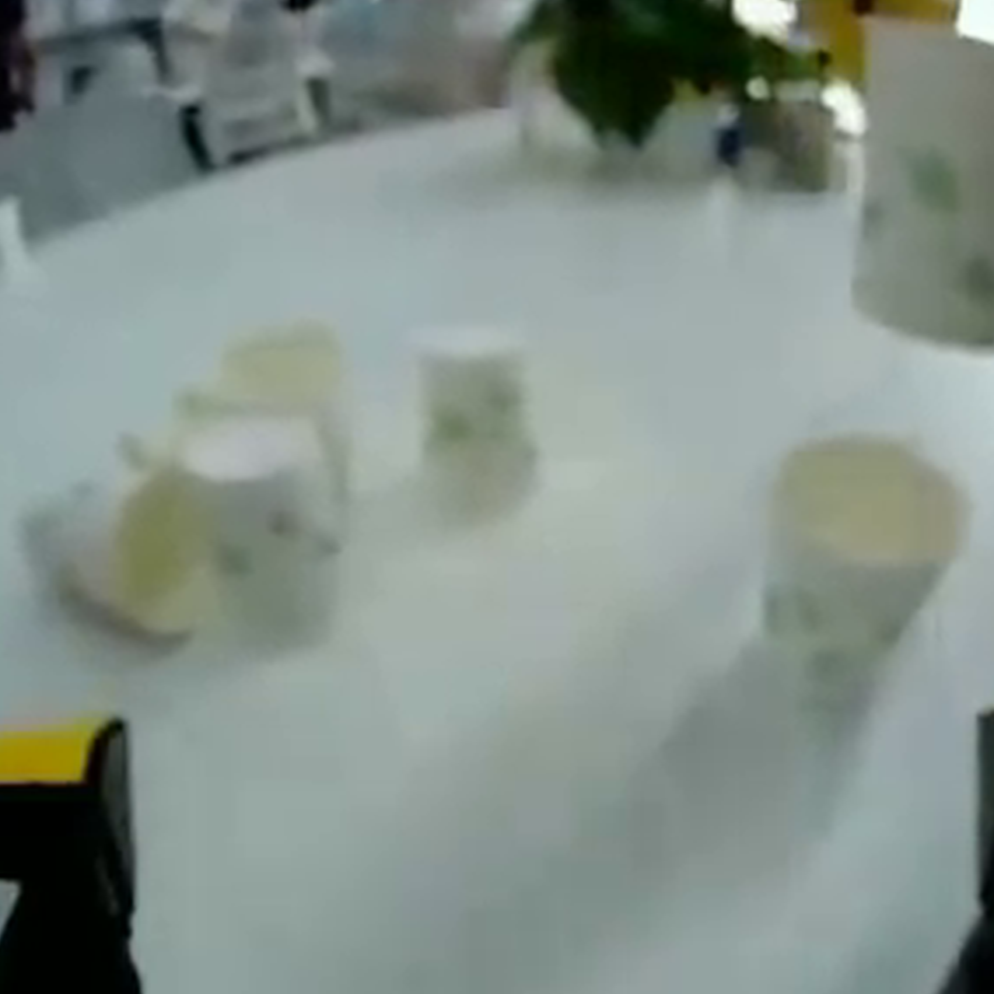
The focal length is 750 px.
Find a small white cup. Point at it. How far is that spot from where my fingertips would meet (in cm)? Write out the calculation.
Where the fingertips would meet: at (508, 699), depth ≈ 12.4 cm
Small white cup: at (470, 369), depth ≈ 36.0 cm
Forward = object depth − fingertip depth = 36.0 − 12.4 = 23.6 cm
Right of the fingertips ≈ -2.3 cm
Down from the fingertips ≈ -7.0 cm
Distance = √(forward² + right² + down²) = √(23.6² + (-2.3)² + (-7.0)²) = 24.7 cm
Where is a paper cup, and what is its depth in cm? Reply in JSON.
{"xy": [974, 124], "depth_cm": 16.6}
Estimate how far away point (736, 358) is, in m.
0.52
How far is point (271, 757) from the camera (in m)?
0.26
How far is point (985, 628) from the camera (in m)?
0.29
